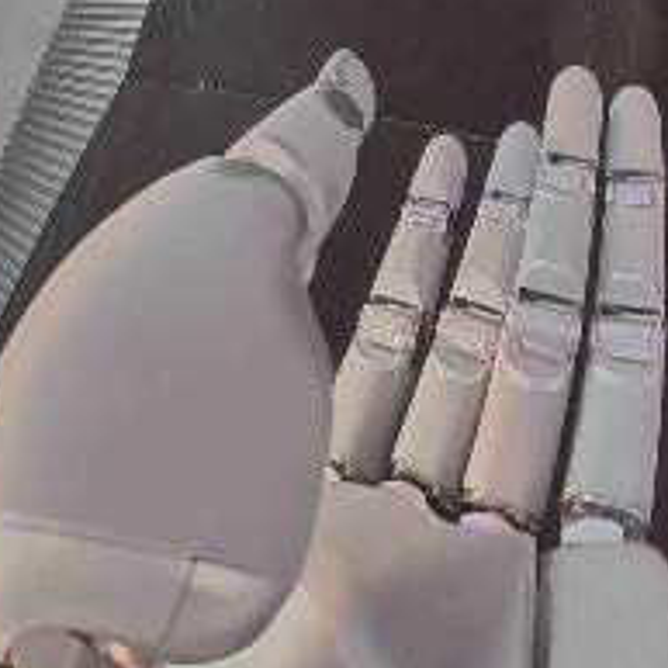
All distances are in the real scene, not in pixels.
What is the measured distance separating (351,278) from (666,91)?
582 mm

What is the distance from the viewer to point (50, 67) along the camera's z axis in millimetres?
1285

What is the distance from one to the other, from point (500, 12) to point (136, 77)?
2.819 ft

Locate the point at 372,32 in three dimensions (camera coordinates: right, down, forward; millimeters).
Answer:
(80, -453, 809)

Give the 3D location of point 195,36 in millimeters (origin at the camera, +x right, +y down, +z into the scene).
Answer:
(-323, -553, 967)

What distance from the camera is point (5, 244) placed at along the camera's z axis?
4.040ft

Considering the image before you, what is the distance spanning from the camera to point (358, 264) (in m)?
0.745

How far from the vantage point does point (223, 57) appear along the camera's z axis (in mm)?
929

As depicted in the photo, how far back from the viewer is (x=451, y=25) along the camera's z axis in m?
0.755

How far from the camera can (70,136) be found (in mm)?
1180

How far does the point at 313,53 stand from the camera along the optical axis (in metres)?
0.845

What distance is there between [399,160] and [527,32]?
0.297m

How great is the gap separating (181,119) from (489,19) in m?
0.666

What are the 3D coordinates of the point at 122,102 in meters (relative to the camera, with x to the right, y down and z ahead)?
(-0.529, -0.452, 1.030)

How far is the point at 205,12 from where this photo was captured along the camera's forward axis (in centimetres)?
96.6

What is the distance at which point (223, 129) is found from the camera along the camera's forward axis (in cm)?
89.9
